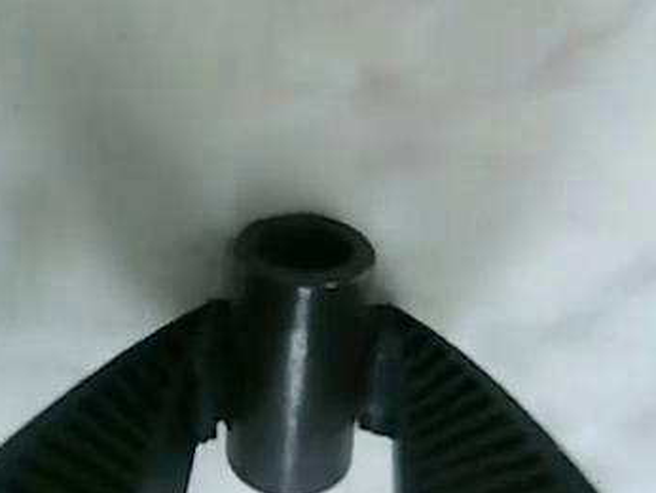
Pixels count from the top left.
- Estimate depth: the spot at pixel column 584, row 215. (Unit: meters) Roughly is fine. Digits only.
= 0.12
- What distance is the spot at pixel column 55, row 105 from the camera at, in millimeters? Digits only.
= 113
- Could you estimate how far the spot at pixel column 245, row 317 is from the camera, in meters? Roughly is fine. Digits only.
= 0.12
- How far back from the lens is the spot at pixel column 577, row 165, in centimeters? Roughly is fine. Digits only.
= 12
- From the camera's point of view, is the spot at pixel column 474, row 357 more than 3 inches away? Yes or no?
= Yes.
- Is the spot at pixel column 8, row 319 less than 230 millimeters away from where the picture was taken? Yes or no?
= Yes.
